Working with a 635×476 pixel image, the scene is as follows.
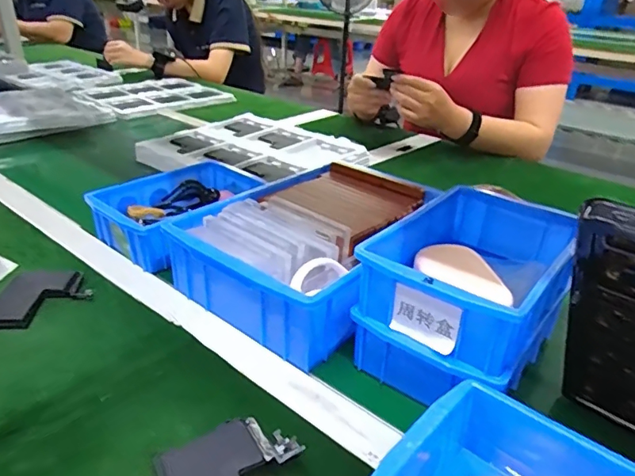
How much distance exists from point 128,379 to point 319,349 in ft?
0.544

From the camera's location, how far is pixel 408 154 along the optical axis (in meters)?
1.015

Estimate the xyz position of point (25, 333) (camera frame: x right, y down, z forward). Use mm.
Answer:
(-279, 91, 474)

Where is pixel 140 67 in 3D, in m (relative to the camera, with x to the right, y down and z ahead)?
(-0.579, -0.557, 1.649)

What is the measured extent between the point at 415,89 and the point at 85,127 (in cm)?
71.7

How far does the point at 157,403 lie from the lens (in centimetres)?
39.8

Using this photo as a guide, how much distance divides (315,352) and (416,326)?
0.102 m

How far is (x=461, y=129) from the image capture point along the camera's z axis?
3.191 feet

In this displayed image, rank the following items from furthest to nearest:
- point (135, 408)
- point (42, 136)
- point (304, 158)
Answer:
1. point (42, 136)
2. point (304, 158)
3. point (135, 408)

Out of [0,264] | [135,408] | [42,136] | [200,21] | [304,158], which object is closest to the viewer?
[135,408]

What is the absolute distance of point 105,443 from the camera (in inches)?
14.25

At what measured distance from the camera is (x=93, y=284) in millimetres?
550

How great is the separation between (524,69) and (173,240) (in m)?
0.831

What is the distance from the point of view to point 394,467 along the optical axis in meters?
0.285

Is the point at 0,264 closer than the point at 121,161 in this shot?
Yes

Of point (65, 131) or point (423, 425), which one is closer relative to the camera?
point (423, 425)

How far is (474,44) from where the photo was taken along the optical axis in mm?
1068

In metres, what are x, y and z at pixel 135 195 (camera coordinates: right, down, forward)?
(-0.241, -0.057, 0.664)

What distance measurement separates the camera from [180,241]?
0.489 metres

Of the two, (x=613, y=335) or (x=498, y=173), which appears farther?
(x=498, y=173)

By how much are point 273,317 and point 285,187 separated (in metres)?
0.219

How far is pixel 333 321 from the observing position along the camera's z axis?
0.439 m

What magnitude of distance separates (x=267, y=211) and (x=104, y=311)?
0.652 ft
